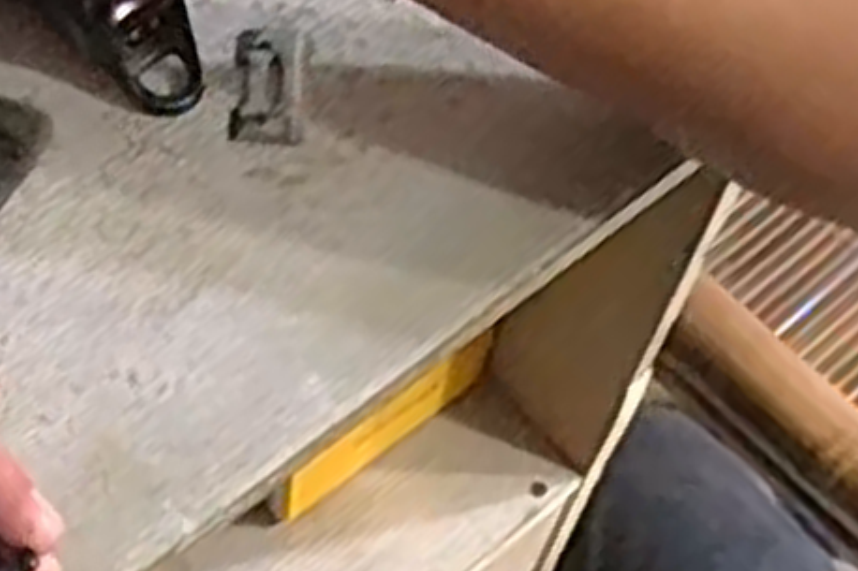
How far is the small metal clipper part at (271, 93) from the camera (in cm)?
43.5
